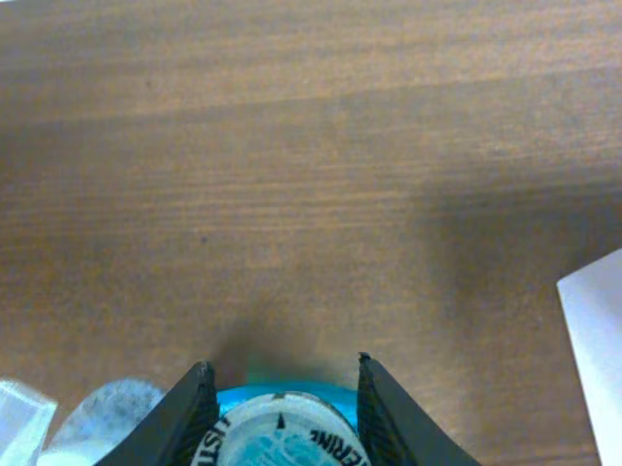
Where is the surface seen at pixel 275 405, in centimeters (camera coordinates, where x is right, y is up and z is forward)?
(-0.7, -3.2, 7.6)

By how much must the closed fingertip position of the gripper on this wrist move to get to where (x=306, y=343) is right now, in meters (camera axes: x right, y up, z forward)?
(0.003, -0.031, 0.152)

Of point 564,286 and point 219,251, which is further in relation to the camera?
point 219,251

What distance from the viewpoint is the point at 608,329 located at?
201 millimetres

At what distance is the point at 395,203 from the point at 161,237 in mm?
157

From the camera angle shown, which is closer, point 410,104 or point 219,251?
point 219,251

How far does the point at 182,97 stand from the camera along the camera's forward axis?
0.32m

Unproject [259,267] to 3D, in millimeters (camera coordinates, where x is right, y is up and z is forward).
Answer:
(-33, -22, 266)

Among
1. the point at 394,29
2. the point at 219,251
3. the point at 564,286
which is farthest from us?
the point at 394,29

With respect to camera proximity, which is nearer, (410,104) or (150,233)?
(150,233)

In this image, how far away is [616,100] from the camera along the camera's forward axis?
0.959 feet

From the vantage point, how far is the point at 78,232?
0.936 ft

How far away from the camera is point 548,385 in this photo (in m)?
0.23

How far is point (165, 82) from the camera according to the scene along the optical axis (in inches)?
13.00

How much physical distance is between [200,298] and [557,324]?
8.24 inches

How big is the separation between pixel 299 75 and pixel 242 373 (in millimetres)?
219

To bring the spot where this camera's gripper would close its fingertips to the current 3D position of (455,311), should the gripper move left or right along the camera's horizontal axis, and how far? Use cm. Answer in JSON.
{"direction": "right", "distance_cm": 8.9}

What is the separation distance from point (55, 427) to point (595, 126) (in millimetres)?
390

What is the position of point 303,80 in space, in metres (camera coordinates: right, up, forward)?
(-0.006, 0.116, 0.319)

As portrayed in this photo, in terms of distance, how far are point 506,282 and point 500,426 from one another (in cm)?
7.9

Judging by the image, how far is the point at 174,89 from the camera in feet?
1.07

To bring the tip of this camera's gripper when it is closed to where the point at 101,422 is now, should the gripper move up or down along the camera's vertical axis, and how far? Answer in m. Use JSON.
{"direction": "down", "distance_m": 0.032}

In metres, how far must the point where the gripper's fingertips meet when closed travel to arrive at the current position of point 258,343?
0.16

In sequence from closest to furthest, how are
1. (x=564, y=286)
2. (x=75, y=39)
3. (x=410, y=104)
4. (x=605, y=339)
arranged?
(x=605, y=339) → (x=564, y=286) → (x=410, y=104) → (x=75, y=39)

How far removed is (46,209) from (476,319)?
299mm

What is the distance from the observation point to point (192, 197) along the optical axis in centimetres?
28.9

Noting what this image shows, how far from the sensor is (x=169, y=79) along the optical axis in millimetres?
331
